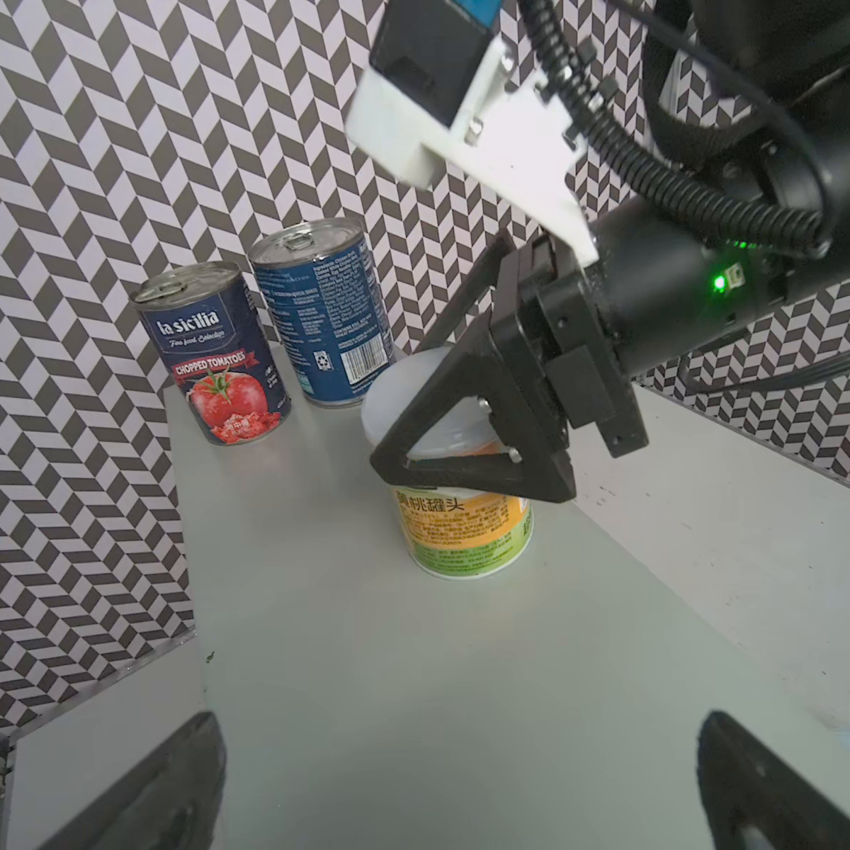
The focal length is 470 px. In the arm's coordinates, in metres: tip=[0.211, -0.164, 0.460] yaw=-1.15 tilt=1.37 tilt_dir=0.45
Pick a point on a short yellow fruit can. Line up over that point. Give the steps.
Short yellow fruit can: at (462, 537)
Spot straight below the gripper: below the image
Offset right in the image ≈ -0.004 m
Offset up in the image ≈ 0.119 m
Image right, in the arm's axes = (cos(yaw), sin(yaw)) = (cos(-1.15), sin(-1.15)) = (0.408, -0.913)
Image up, in the arm's axes = (-sin(yaw), cos(yaw)) = (0.913, 0.408)
Move = offset right * image right + offset up * image up = -0.004 * (0.408, -0.913) + 0.119 * (0.913, 0.408) = (0.107, 0.052) m
Target = tip + move = (0.211, -0.164) + (0.107, 0.052) = (0.318, -0.112) m
Distance to move = sqrt(0.107^2 + 0.052^2) = 0.119 m
Lined up before moving (within 0.02 m)? 0.119 >= 0.02, so no
